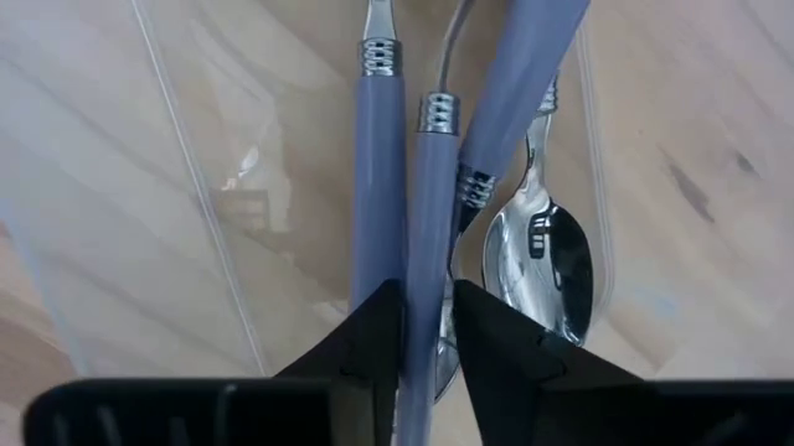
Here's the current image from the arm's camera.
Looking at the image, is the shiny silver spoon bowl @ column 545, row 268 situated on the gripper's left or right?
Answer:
right
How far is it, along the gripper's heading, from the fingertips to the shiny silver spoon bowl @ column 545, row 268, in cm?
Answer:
1.5
